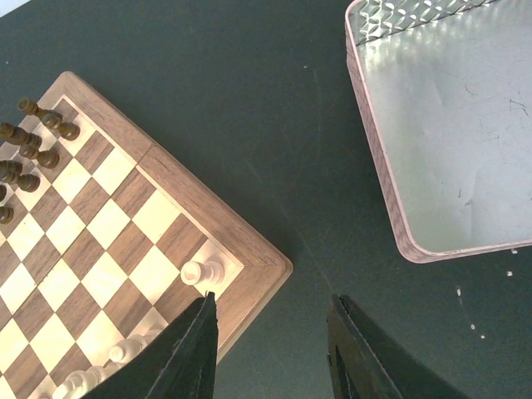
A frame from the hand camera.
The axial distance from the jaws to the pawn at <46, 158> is 187 mm.
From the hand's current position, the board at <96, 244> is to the left.
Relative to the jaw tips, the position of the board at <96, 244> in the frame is higher.
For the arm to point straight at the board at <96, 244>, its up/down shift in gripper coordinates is 68 mm down.
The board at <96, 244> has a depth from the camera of 249 mm.
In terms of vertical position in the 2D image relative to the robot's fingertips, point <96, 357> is further down.
